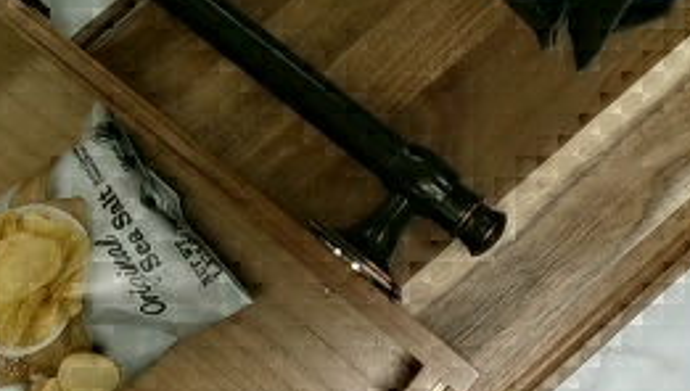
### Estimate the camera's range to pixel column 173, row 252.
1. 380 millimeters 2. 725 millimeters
1. 380 millimeters

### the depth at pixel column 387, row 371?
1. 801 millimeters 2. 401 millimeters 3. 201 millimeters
2. 401 millimeters

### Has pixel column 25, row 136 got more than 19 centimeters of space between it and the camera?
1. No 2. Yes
2. Yes

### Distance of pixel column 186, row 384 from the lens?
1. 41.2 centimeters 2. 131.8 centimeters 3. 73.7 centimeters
1. 41.2 centimeters

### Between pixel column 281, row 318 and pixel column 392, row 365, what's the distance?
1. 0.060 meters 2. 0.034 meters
1. 0.060 meters

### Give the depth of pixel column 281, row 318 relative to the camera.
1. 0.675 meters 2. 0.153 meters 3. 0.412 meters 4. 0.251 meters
3. 0.412 meters

